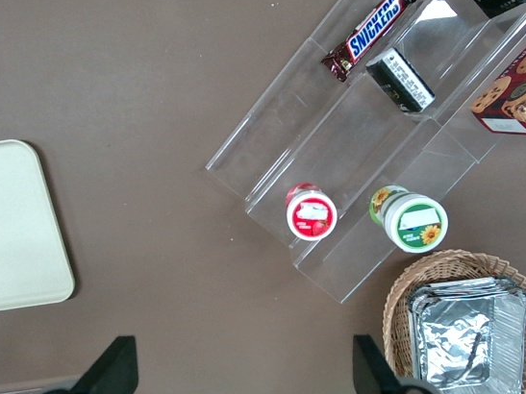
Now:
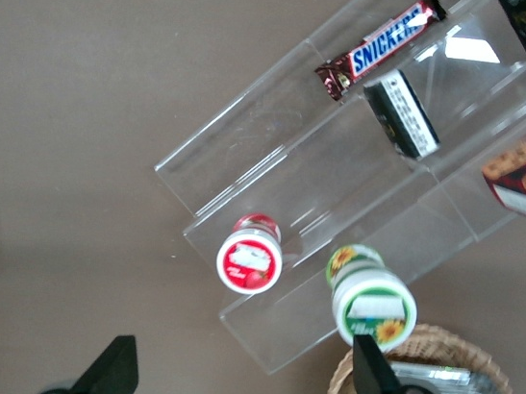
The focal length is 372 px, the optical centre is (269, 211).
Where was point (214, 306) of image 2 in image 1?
[274, 272]
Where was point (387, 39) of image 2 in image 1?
[374, 25]
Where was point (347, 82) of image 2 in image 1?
[349, 65]
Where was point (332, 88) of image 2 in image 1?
[337, 73]
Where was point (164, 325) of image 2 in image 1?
[235, 299]
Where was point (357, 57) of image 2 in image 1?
[353, 43]
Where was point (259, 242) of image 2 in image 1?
[316, 198]
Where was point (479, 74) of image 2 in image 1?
[451, 37]
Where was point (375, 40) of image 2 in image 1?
[365, 28]
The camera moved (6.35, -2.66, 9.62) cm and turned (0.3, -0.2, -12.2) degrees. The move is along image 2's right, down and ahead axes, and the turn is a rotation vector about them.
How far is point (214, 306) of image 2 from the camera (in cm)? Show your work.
In image 1: (274, 272)
Lens distortion: small
Without the rotation = (274, 272) rotated by (-0.3, 0.2, 12.2) degrees = (262, 274)
Shift in x = 262 − 214 = 48 px
Pixels from centre = 262 − 269 = -7 px
Depth = (focal length × move right − pixels from centre × move ahead) ÷ shift = (372 × 6.35 − (-7) × 9.62) ÷ 48 = (2362.2 − (-67.34)) ÷ 48 = 2429.54 ÷ 48 = 50.6 cm
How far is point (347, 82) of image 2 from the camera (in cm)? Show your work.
In image 1: (349, 65)
Lens distortion: small
Without the rotation = (349, 65) rotated by (-0.3, 0.2, 12.2) degrees = (379, 87)
Shift in x = 379 − 347 = 32 px
Pixels from centre = 379 − 269 = 110 px
Depth = (focal length × move right − pixels from centre × move ahead) ÷ shift = (372 × 6.35 − 110 × 9.62) ÷ 32 = (2362.2 − 1058.2) ÷ 32 = 1304 ÷ 32 = 40.8 cm
